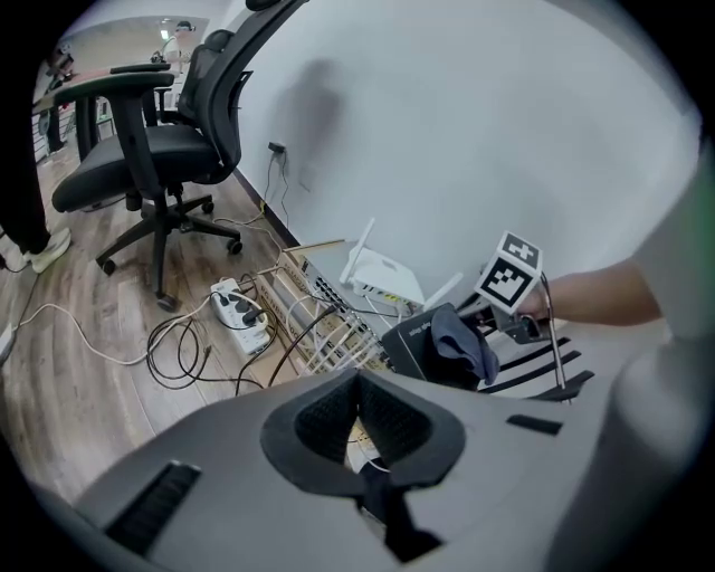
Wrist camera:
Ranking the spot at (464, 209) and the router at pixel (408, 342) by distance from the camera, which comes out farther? The spot at (464, 209) is farther.
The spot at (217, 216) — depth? The spot at (217, 216) sits about 0.735 metres away.
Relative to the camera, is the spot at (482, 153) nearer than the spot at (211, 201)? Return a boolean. true
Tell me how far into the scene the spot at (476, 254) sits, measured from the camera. That's 0.361 metres.
